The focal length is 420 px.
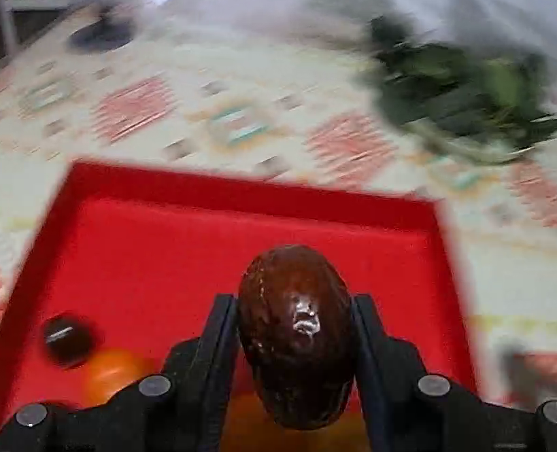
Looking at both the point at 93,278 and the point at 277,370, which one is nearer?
the point at 277,370

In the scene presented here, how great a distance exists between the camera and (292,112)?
0.346m

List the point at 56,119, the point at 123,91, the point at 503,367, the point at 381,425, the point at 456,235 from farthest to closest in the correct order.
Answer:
the point at 123,91 → the point at 56,119 → the point at 456,235 → the point at 503,367 → the point at 381,425

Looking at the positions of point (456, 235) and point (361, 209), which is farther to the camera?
point (456, 235)

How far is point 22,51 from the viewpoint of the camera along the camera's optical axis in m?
0.376

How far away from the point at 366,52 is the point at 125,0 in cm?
33.1

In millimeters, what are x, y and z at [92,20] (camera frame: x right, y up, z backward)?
(-231, 247, -432)

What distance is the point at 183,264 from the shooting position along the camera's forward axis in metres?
0.233

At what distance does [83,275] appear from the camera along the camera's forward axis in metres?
0.217

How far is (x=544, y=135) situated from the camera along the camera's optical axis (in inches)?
12.74

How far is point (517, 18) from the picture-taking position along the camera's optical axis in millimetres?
423

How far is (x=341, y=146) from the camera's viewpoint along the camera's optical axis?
12.73 inches

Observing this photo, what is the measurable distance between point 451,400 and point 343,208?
0.605 feet

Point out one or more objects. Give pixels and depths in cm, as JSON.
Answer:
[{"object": "small dark fruit", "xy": [67, 339], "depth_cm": 17.1}, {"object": "red tray", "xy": [133, 214], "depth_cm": 25.0}, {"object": "orange fruit", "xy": [111, 374], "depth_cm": 15.9}, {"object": "dark brown date", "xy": [296, 337], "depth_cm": 9.8}]

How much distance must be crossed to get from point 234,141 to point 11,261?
0.183 meters

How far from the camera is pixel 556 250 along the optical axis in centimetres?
27.7

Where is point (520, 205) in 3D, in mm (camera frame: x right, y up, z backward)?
(201, 14, -306)

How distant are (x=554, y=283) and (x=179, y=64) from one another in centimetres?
38.1
